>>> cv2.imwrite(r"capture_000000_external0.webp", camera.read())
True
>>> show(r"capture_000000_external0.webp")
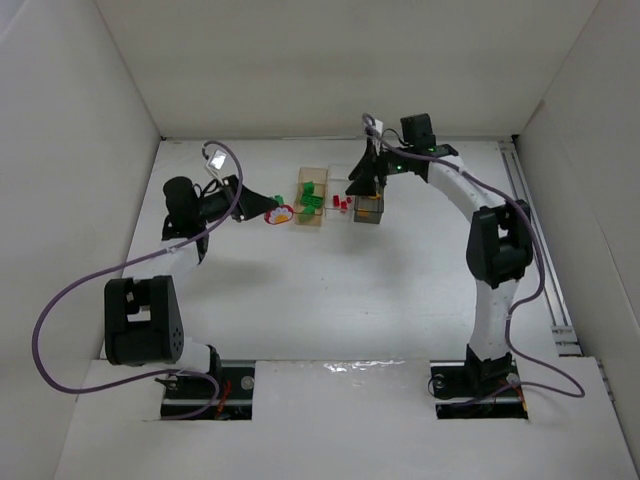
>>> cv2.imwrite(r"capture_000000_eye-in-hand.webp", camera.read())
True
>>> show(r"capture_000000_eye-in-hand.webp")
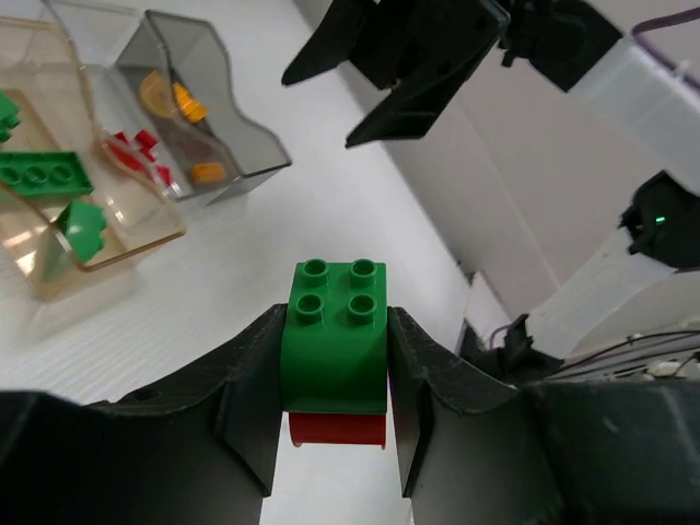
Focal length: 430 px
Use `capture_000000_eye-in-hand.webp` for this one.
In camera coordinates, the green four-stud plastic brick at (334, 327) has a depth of 13 cm.
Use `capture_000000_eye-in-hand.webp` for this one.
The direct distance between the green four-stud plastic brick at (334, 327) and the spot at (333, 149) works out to 56 cm.
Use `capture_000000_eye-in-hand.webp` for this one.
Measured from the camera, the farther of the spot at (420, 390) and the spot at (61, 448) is the spot at (420, 390).
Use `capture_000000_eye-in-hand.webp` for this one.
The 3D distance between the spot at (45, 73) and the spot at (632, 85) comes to 46 cm.
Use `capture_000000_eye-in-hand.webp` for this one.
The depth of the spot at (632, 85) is 35 cm.
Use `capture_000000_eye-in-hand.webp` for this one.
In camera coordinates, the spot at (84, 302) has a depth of 29 cm.
